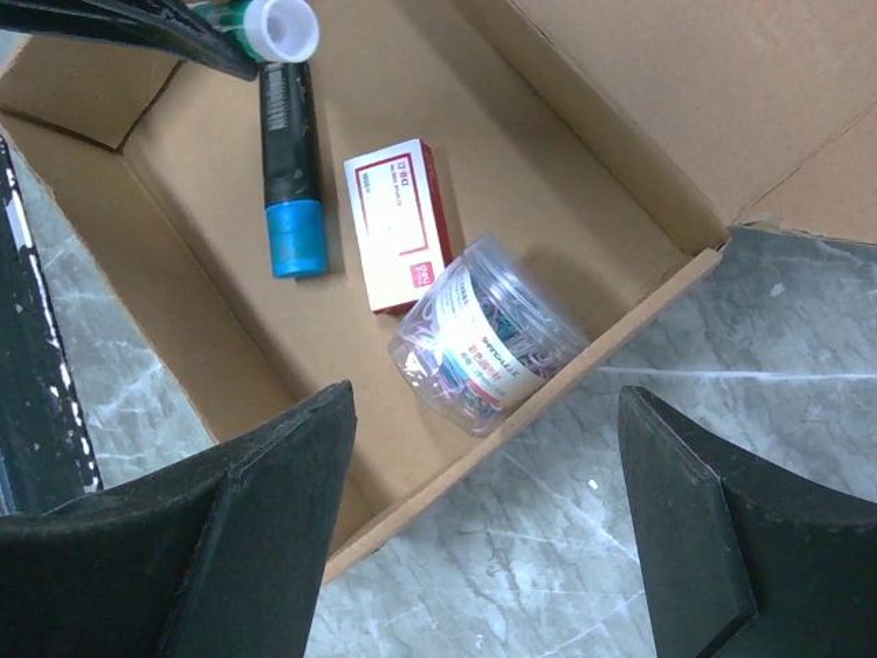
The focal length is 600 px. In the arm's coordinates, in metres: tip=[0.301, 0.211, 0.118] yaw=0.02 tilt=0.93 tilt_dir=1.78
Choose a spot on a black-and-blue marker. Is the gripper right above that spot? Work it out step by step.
Black-and-blue marker: at (295, 215)
Going straight down, the gripper lands at: (537, 386)
Offset right in the image ≈ -0.117 m
Offset up in the image ≈ 0.072 m
Image right, in the arm's axes = (cos(yaw), sin(yaw)) = (cos(0.02), sin(0.02)) = (1.000, 0.020)
Image up, in the arm's axes = (-sin(yaw), cos(yaw)) = (-0.020, 1.000)
Move = offset right × image right + offset up × image up = -0.117 × (1.000, 0.020) + 0.072 × (-0.020, 1.000) = (-0.118, 0.070) m
Goal = tip + move = (0.301, 0.211) + (-0.118, 0.070) = (0.183, 0.281) m
Distance to move = √((-0.118)² + 0.070²) = 0.137 m
Lined up (within 0.02 m)? 0.137 ≥ 0.02, so no
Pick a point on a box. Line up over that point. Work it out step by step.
Box: at (395, 202)
Going straight down, the gripper lands at: (537, 386)
Offset right in the image ≈ -0.068 m
Offset up in the image ≈ 0.076 m
Image right, in the arm's axes = (cos(yaw), sin(yaw)) = (cos(0.02), sin(0.02)) = (1.000, 0.020)
Image up, in the arm's axes = (-sin(yaw), cos(yaw)) = (-0.020, 1.000)
Move = offset right × image right + offset up × image up = -0.068 × (1.000, 0.020) + 0.076 × (-0.020, 1.000) = (-0.070, 0.075) m
Goal = tip + move = (0.301, 0.211) + (-0.070, 0.075) = (0.231, 0.286) m
Distance to move = √((-0.070)² + 0.075²) = 0.103 m
Lined up already (within 0.02 m)? 0.103 ≥ 0.02, so no
